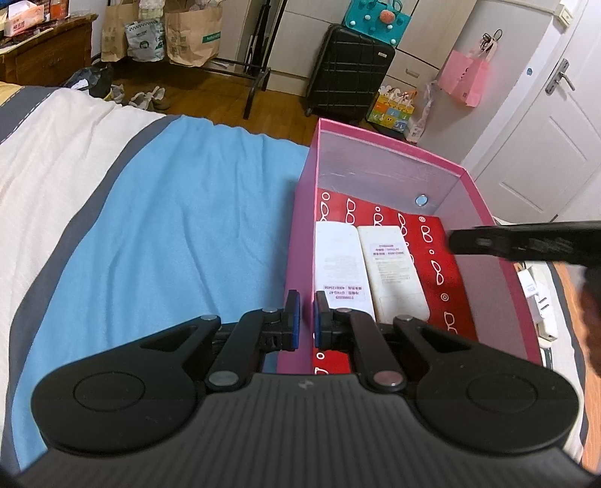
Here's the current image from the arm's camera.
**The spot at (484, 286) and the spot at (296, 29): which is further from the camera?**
spot at (296, 29)

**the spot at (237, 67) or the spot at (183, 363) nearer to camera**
spot at (183, 363)

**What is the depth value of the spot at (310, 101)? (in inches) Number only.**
54.1

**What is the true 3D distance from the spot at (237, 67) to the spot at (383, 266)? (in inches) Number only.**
62.4

